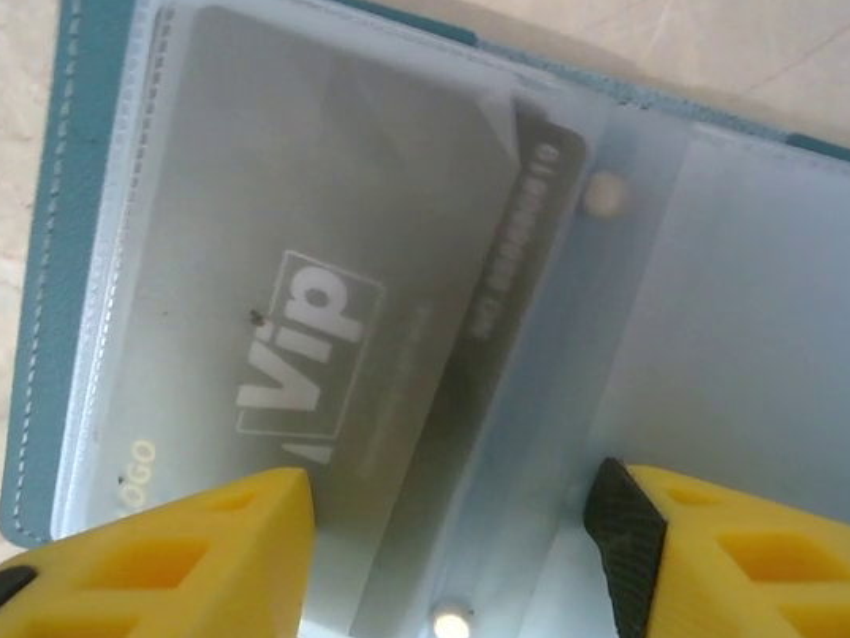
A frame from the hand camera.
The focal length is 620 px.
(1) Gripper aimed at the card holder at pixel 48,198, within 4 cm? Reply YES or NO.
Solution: NO
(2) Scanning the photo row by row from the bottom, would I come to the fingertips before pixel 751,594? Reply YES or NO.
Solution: NO.
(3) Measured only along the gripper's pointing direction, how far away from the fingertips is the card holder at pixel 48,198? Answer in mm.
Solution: 21 mm from the fingertips.
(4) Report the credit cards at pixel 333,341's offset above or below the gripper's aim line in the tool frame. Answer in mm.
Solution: Move 22 mm up.
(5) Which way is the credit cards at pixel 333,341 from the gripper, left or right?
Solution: Confirmed: left.
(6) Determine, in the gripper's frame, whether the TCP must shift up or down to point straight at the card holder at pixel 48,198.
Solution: Shift up.
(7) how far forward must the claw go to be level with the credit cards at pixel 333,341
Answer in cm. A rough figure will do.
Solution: 1 cm forward.
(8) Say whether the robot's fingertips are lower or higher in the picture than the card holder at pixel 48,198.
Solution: The robot's fingertips are lower in the picture.
